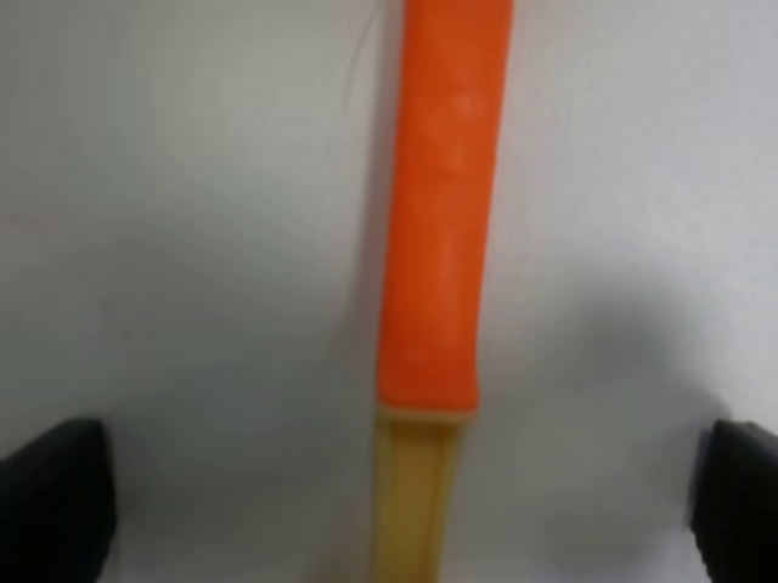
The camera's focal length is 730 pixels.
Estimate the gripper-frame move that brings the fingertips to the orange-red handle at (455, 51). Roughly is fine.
right 0 inches / up 3 inches / forward 0 inches
